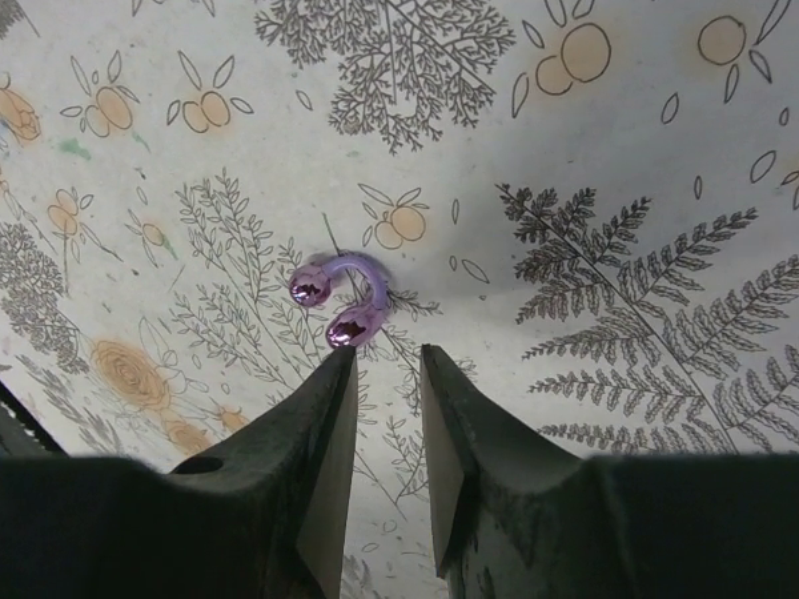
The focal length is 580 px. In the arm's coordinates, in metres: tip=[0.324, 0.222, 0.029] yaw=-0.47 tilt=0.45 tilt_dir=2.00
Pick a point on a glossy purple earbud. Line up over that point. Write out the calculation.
Glossy purple earbud: at (357, 328)
Where the gripper would land: (418, 304)
Gap right in the image ~ -0.015 m
Gap up in the image ~ -0.004 m
Image right, in the arm's axes = (cos(yaw), sin(yaw)) = (cos(-0.47), sin(-0.47)) = (0.892, -0.453)
Image up, in the arm's axes = (-sin(yaw), cos(yaw)) = (0.453, 0.892)
Move = gap right * image right + gap up * image up = -0.015 * (0.892, -0.453) + (-0.004) * (0.453, 0.892) = (-0.015, 0.003) m
Target = tip + move = (0.324, 0.222) + (-0.015, 0.003) = (0.309, 0.225) m
Length of the move = sqrt((-0.015)**2 + 0.003**2) = 0.015 m
Already lined up (within 0.02 m)? 0.015 < 0.02, so yes
